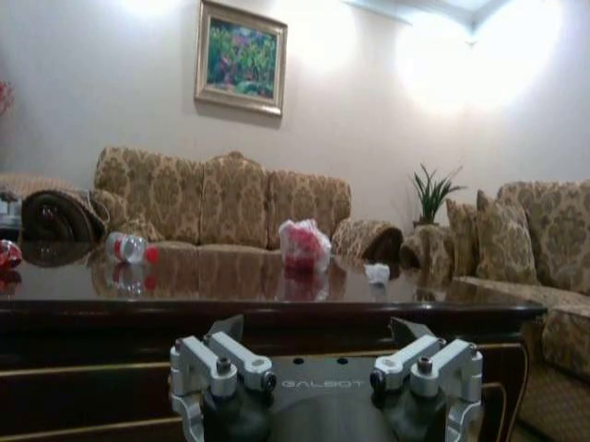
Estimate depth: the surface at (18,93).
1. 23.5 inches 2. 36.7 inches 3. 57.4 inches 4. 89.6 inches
4.

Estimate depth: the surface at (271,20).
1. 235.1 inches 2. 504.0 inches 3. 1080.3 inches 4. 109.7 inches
4.

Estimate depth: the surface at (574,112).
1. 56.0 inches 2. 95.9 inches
2.

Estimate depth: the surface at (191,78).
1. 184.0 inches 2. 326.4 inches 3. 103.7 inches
3.

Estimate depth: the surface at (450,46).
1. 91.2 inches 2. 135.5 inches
2.

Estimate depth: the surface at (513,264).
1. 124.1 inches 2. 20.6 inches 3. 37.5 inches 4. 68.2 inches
4.

